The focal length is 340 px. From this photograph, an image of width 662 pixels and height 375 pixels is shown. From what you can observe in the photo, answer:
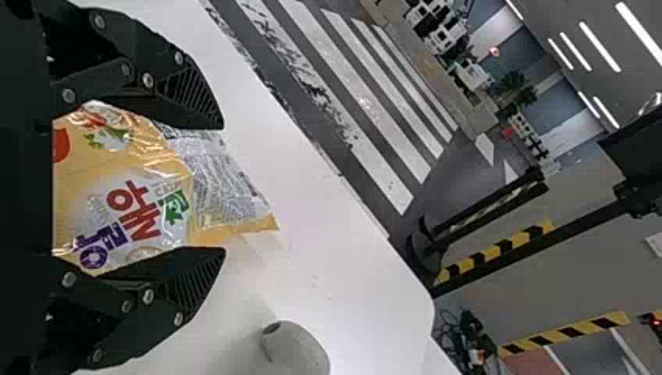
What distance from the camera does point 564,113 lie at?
12.356 meters

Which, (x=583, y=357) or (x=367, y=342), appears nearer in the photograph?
(x=367, y=342)

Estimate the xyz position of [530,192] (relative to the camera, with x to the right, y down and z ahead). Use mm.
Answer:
(1119, 40, 1949)

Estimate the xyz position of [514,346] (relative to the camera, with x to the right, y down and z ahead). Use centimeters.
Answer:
(117.4, 105.6, 221.7)

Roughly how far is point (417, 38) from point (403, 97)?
3.950 m

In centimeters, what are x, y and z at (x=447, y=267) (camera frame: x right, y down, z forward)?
(76.8, 56.7, 234.3)

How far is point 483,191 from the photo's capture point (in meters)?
4.664

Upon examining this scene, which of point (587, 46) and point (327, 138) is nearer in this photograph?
point (327, 138)

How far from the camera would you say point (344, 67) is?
3381 mm

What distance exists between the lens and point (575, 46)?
26.493ft

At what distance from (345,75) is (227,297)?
10.358ft

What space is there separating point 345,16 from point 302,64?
7.618 feet

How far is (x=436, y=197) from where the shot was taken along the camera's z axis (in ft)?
10.494

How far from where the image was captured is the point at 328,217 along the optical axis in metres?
0.545

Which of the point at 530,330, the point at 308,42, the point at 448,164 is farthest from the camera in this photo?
the point at 448,164

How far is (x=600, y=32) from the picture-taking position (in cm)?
607.7

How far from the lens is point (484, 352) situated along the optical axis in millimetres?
2091

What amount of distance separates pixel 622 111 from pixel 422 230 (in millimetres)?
8917

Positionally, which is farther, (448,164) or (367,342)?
(448,164)

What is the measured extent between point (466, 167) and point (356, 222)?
175.91 inches

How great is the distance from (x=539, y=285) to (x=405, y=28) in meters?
6.414

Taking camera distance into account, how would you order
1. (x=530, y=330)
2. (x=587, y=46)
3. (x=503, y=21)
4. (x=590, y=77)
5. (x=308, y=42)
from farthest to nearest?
(x=503, y=21) → (x=590, y=77) → (x=587, y=46) → (x=308, y=42) → (x=530, y=330)

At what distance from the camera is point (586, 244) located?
1883 millimetres
